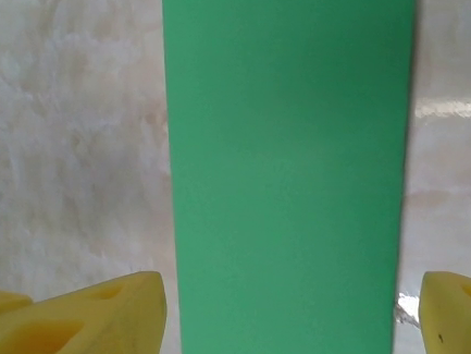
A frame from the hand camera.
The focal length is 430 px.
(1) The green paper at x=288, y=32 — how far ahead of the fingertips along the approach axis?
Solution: 8.3 cm.
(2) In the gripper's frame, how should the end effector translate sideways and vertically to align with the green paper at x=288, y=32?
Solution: Left by 0.1 cm, up by 3.8 cm.
